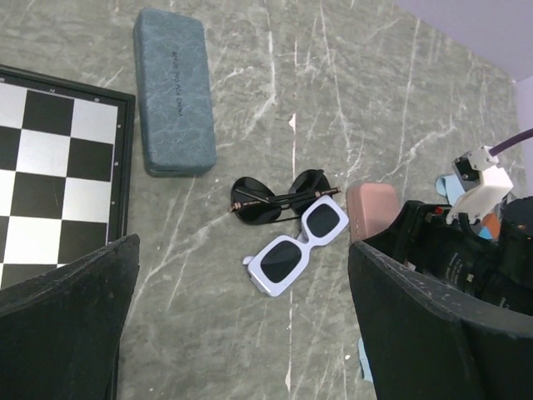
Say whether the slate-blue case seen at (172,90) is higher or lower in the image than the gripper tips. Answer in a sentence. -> The slate-blue case seen at (172,90) is higher in the image.
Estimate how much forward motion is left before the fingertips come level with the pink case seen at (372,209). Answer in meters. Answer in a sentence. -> Ignoring sideways offset, the pink case seen at (372,209) is ahead of the fingertips along the gripper's axis by 0.205 m.
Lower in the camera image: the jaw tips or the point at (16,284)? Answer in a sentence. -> In the camera image, the point at (16,284) appears lower than the jaw tips.
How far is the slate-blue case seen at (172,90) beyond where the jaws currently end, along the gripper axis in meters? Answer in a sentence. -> Only counting the approach direction, the slate-blue case seen at (172,90) is forward of the fingertip plane by 0.219 m.
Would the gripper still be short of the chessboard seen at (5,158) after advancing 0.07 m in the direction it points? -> yes
